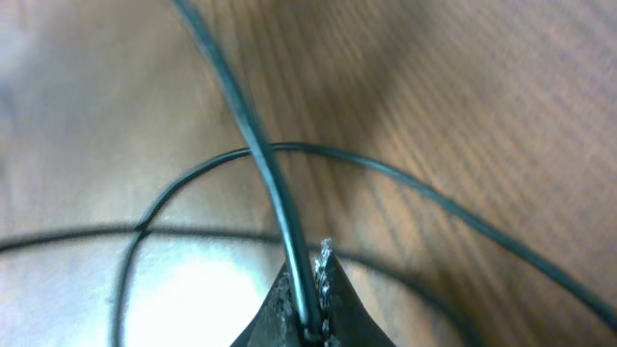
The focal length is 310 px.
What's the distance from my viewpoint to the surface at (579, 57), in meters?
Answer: Somewhere near 0.15 m.
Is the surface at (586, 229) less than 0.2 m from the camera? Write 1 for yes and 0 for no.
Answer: 1
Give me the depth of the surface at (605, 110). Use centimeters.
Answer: Estimated at 14 cm.
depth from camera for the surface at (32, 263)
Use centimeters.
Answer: About 21 cm.
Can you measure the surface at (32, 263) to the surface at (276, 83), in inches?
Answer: I get 8 in.
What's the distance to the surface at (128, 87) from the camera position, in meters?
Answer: About 0.25 m.
